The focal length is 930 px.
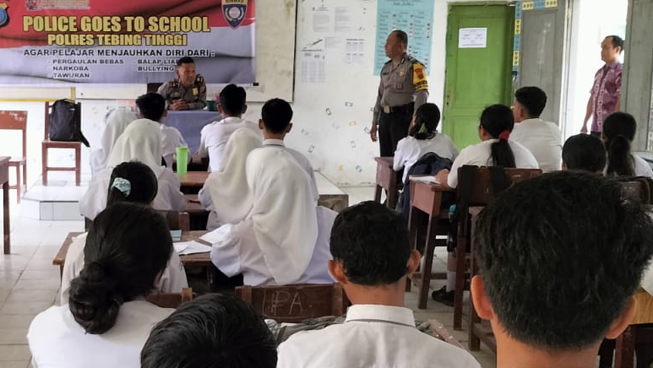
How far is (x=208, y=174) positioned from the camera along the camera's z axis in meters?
4.85

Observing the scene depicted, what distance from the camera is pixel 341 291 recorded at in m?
2.73

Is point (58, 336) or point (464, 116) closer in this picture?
point (58, 336)

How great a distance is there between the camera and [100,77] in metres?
8.88

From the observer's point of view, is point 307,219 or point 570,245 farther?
point 307,219

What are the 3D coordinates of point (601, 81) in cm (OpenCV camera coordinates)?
(212, -80, 769)

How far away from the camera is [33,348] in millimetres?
1971

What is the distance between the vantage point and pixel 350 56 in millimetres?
9283

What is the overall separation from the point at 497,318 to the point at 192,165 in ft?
15.5

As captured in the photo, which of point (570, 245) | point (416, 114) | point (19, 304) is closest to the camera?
point (570, 245)

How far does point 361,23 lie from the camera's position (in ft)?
30.3

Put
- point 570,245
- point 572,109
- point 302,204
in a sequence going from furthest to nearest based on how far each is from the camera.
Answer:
point 572,109 → point 302,204 → point 570,245

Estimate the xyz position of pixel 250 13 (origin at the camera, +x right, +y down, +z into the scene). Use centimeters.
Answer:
(-74, -164, 898)

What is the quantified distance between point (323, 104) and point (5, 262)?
4187 mm

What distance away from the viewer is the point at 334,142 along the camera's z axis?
941 centimetres

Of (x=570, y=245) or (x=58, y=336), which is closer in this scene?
(x=570, y=245)

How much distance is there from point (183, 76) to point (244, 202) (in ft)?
12.3

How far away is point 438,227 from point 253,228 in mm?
1759

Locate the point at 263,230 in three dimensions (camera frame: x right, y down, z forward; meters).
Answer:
(-0.25, 0.18, 3.58)

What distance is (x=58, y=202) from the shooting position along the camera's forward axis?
741cm

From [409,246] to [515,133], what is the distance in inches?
144

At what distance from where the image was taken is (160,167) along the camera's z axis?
4.71 m

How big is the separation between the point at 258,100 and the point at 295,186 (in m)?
5.62
